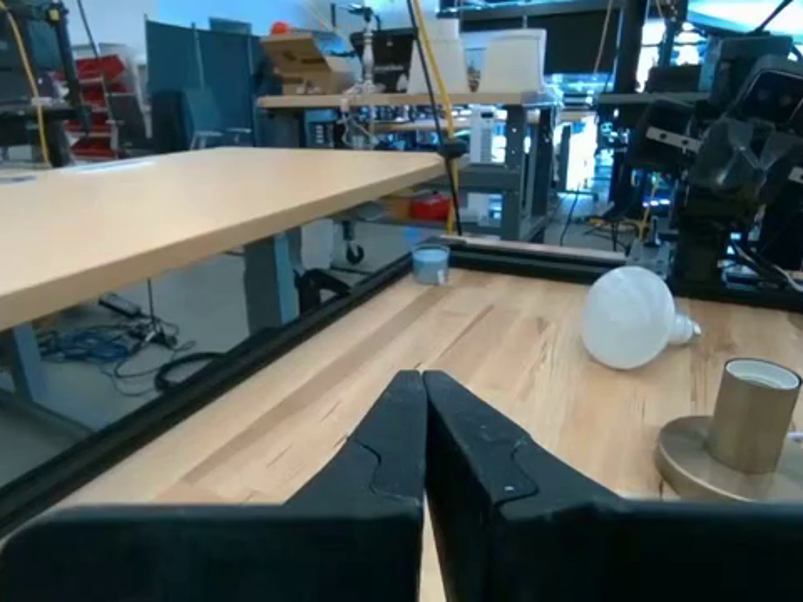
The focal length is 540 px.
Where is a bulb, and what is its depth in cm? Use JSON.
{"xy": [631, 318], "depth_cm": 48.6}
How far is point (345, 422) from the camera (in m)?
0.423
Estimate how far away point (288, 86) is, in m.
2.751
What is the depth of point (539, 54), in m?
2.039
